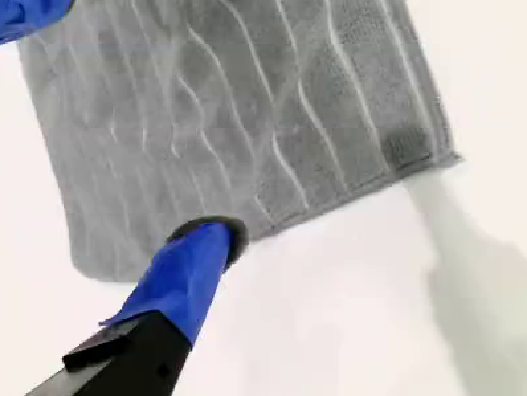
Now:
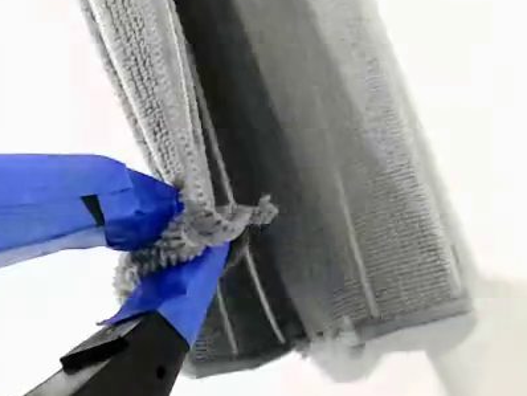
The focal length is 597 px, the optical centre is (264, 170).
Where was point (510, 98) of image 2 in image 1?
out of view
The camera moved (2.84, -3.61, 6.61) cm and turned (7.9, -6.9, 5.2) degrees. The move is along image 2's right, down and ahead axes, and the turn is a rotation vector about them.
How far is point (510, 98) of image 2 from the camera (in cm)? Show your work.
Same point in image 1: out of view, so can't triangulate
Estimated depth: about 16.3 cm
